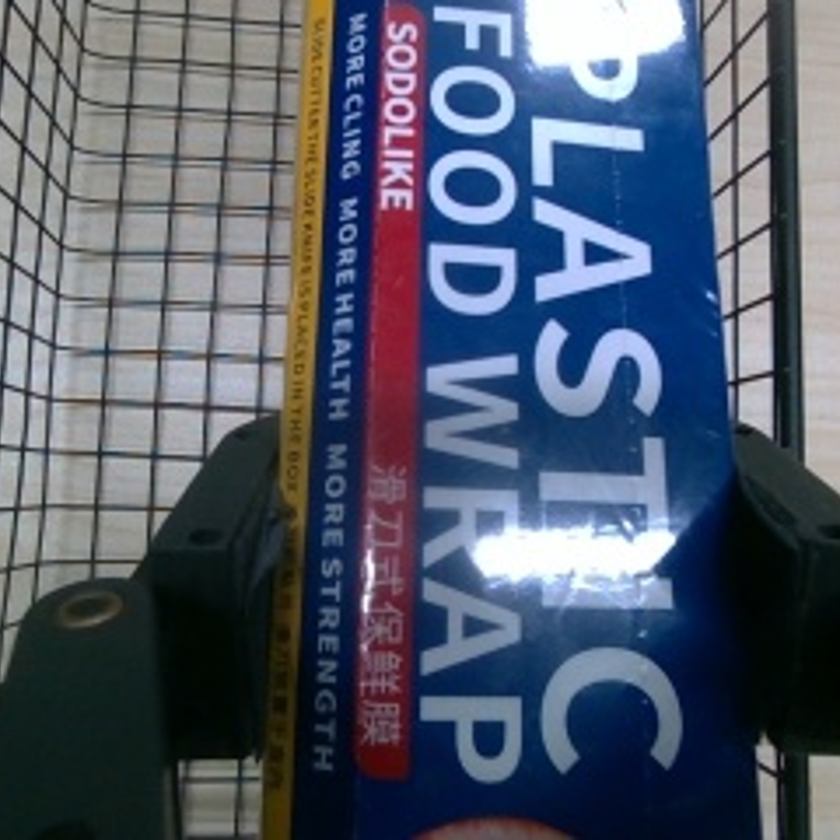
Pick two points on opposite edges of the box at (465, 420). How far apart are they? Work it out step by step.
Actual span ~ 5.1 cm
Edge pixels: (285, 420), (729, 420)
Apparent span = 729 - 285 = 444 px
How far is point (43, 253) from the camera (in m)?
0.19
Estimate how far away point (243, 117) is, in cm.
20.2
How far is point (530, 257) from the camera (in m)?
0.09
